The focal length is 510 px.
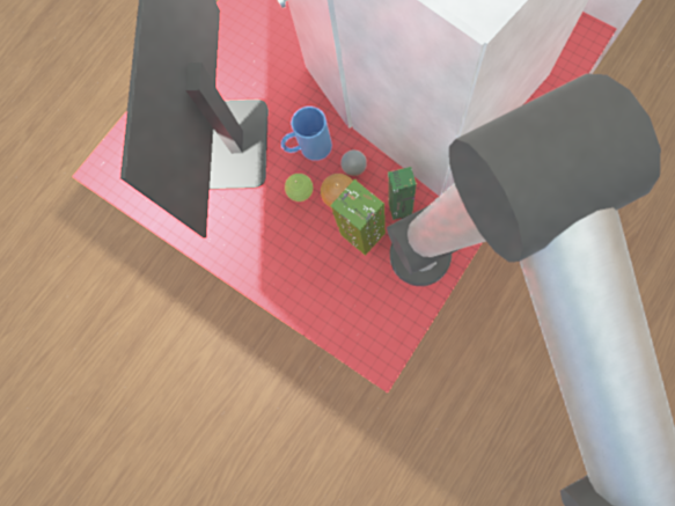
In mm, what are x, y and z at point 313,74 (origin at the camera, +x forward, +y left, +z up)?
(1198, 56, 415)

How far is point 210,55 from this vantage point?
1.059m

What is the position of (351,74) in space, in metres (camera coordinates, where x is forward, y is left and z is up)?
(0.945, -0.026, 0.329)

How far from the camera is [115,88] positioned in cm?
206.9

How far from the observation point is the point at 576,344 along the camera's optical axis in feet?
1.212

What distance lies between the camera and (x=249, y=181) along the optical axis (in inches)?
45.83

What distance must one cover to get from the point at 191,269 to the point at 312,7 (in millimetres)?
1200

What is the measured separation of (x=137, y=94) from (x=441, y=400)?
132.6 centimetres

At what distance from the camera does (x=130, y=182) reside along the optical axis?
72.5cm

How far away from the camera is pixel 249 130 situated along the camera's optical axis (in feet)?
3.914

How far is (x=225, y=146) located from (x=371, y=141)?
0.333 meters

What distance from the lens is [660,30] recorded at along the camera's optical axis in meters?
1.897

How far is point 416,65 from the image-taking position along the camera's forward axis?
747 mm

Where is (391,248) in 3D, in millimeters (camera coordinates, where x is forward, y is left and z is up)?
(1071, -115, 10)

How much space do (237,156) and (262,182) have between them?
0.281 feet

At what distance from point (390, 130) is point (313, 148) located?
0.182 metres

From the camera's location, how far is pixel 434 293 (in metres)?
1.075
